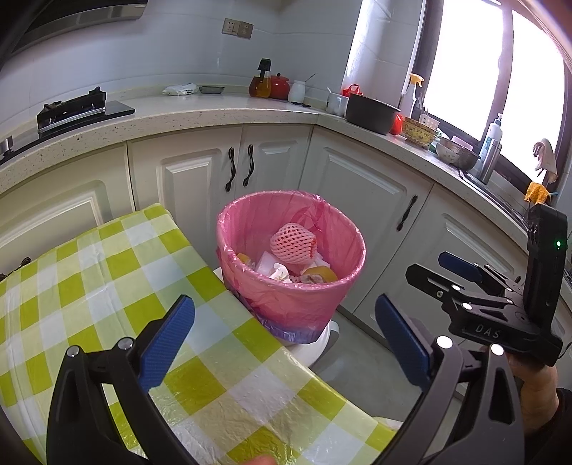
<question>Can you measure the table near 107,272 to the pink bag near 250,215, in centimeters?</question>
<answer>28.5</answer>
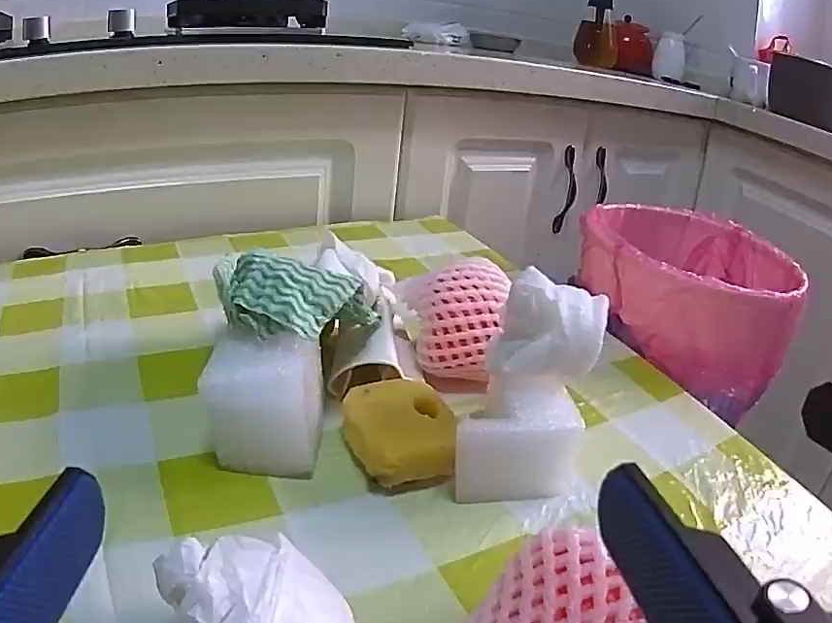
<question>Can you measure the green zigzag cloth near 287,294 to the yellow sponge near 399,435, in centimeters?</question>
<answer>9.3</answer>
